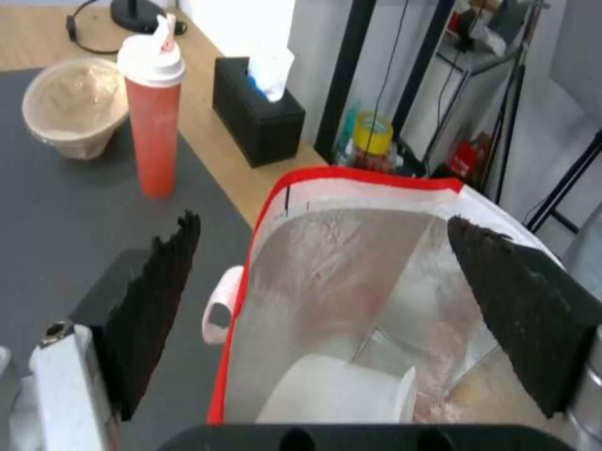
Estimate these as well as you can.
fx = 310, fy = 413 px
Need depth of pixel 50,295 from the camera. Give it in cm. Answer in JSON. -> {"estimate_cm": 40.1}
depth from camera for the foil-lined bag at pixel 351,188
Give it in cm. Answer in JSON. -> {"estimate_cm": 22.3}
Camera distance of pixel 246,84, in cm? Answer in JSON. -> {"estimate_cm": 67.6}
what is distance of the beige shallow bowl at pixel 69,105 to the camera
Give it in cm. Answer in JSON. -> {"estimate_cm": 56.0}
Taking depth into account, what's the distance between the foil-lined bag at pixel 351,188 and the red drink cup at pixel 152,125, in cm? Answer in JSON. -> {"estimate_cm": 35.7}
